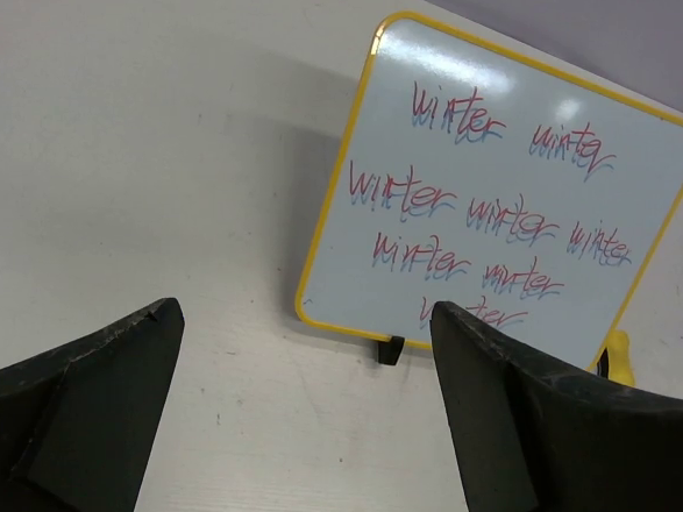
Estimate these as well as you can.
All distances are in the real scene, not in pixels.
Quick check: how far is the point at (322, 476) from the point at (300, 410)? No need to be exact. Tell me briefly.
63 mm or so.
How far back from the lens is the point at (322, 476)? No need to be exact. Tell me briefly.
Looks like 420 mm.
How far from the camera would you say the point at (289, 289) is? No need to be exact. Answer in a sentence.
I'd estimate 459 mm.
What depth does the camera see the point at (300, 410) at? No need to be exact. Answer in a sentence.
The point at (300, 410) sits about 429 mm away.
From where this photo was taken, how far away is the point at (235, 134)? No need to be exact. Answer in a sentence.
It's 486 mm away.
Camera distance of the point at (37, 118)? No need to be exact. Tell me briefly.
417 mm from the camera.
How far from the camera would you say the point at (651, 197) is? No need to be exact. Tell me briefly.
Somewhere near 462 mm.
